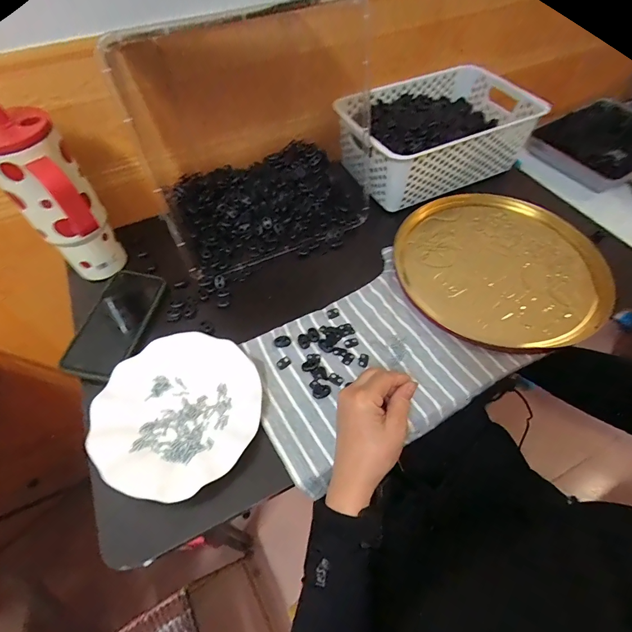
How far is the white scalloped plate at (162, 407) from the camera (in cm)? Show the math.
Edge pixels: (89, 417), (261, 417)
Real span ≈ 19.4 cm
Apparent span = 261 − 89 = 172 px
Focal length ≈ 360 px
Depth = focal length × real span / apparent span = 360 × 19.4 / 172 = 40.6 cm
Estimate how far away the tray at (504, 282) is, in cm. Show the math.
Edge pixels: (393, 246), (615, 302)
Real span ≈ 33.4 cm
Apparent span = √((615 − 393)² + (302 − 246)²) = 229 px
Depth = focal length × real span / apparent span = 360 × 33.4 / 229 = 52.5 cm
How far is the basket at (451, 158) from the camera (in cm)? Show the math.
Edge pixels: (342, 162), (549, 104)
Real span ≈ 37.0 cm
Apparent span = √((549 − 342)² + (162 − 104)²) = 215 px
Depth = focal length × real span / apparent span = 360 × 37.0 / 215 = 62.0 cm
